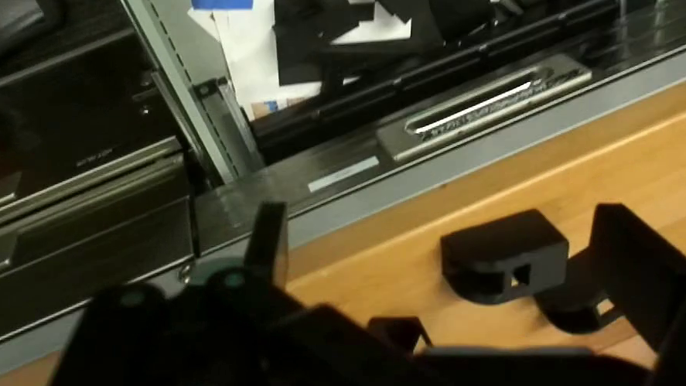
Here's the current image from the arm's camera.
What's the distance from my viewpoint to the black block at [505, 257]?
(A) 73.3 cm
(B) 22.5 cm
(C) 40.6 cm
C
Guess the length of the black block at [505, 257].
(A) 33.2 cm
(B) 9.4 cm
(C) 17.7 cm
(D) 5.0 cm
B
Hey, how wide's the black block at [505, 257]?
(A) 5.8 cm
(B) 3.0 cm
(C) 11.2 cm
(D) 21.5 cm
A
